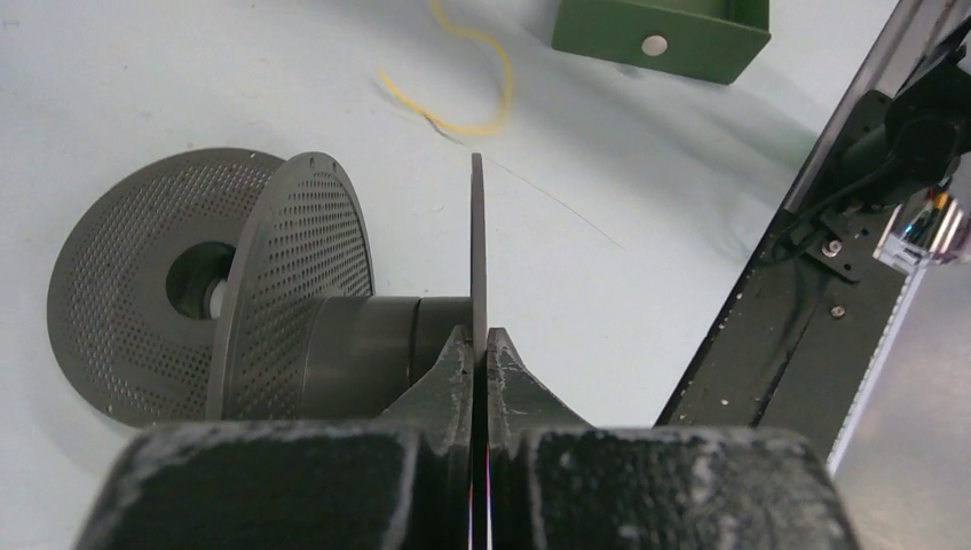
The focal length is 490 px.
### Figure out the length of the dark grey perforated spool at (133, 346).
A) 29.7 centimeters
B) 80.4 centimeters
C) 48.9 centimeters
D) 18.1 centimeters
D

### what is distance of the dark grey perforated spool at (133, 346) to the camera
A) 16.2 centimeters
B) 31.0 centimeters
B

